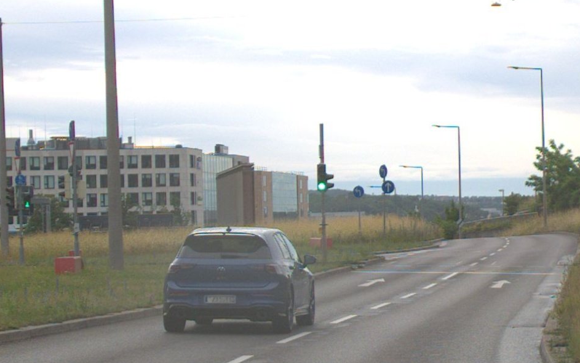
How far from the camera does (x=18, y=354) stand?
21.1m

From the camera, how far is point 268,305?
2761 cm

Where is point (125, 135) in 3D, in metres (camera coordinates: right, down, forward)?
(-4.57, -1.26, 58.60)

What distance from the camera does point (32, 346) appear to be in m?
22.4

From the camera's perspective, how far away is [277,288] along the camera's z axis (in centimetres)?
2749

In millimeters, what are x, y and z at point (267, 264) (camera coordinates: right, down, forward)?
(-292, 1075, 27633)

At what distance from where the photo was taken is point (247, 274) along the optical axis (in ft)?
90.7

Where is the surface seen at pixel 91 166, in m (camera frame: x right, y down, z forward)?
(-6.57, -0.51, 69.89)

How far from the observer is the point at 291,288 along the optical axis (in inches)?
1086

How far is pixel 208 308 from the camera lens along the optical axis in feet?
91.1

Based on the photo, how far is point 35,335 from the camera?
2516 centimetres

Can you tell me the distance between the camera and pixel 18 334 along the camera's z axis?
24.9 m
